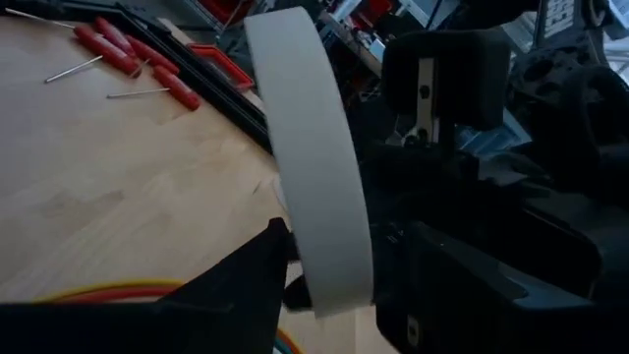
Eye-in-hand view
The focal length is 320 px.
What is the Euclidean distance from the gripper fingertips to the white tape roll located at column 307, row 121, in millimeters? Roughly is fine. Just the number.
46
